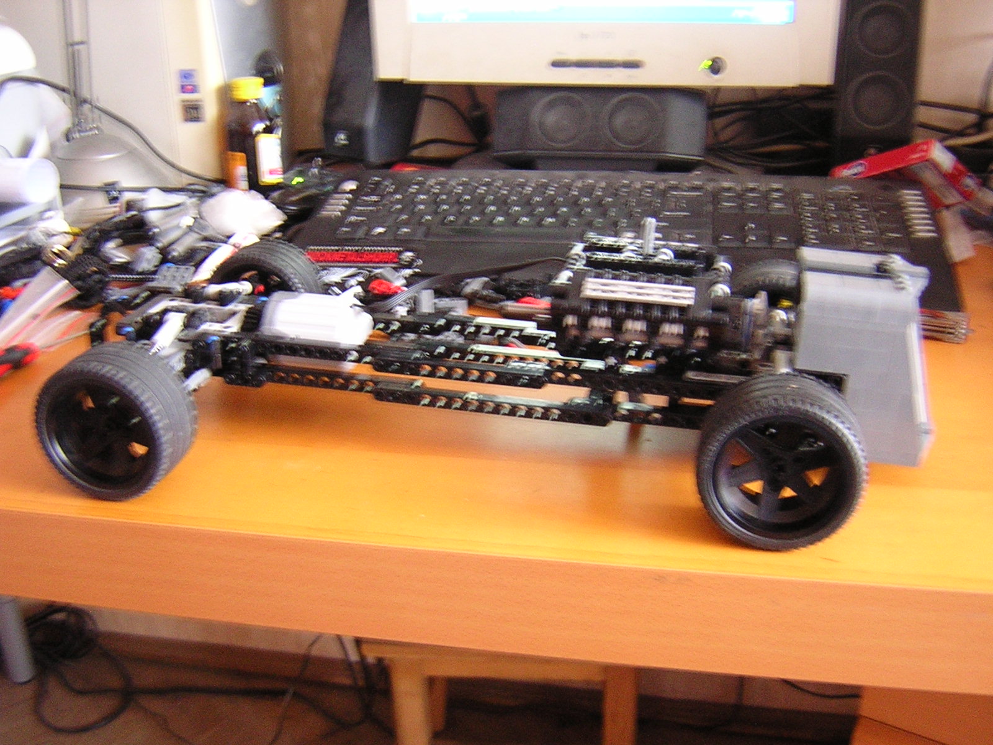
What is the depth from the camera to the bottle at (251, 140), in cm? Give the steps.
Edge pixels: (256, 76), (257, 190)
Physical span parallel to the image plane ≈ 11.2 cm
Span in the image = √((257 - 256)² + (190 - 76)²) = 114 px
Focal length ≈ 1030 px
Depth = focal length × physical span / span in the image = 1030 × 11.2 / 114 = 101.2 cm
